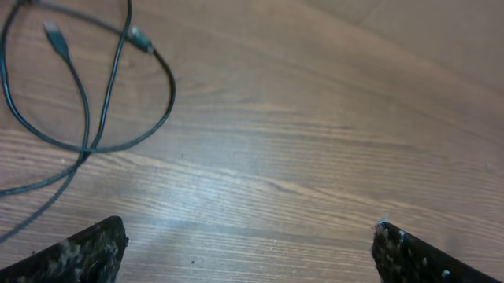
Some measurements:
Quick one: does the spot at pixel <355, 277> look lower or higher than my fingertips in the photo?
lower
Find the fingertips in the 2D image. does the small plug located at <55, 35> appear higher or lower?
higher
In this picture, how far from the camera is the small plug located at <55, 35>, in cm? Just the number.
30.2
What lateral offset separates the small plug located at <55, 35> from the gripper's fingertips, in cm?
23.6 left
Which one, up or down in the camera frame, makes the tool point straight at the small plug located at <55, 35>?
up
